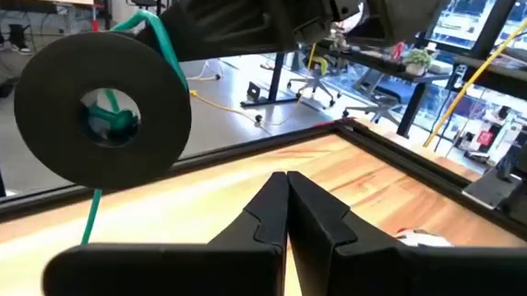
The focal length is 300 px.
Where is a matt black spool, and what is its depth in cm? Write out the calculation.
Position in the image: (89, 62)
Edge pixels: (102, 33), (102, 188)
Apparent span = 188 - 33 = 155 px
Actual span ≈ 6.3 cm
Depth = focal length × actual span / apparent span = 300 × 6.3 / 155 = 12.2 cm
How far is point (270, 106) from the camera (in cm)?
321.2
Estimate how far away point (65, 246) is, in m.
0.324
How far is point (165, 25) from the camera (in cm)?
13.7
